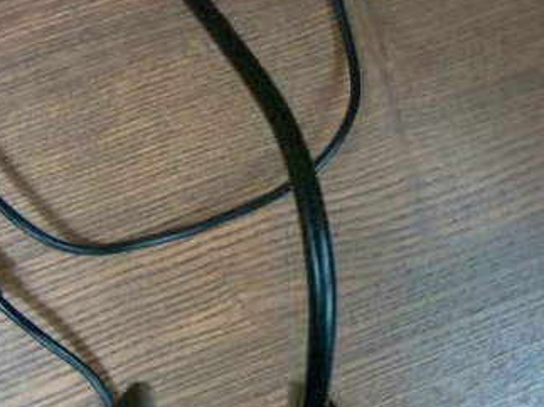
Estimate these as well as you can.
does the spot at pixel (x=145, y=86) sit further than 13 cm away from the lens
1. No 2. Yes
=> 2
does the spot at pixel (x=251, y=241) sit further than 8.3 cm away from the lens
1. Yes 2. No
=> 1
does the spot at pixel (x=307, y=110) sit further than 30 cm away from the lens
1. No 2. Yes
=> 1
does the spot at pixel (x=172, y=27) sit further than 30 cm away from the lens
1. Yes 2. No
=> 2
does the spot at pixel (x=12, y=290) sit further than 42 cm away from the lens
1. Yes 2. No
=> 2
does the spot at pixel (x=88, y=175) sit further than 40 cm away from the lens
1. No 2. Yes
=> 1
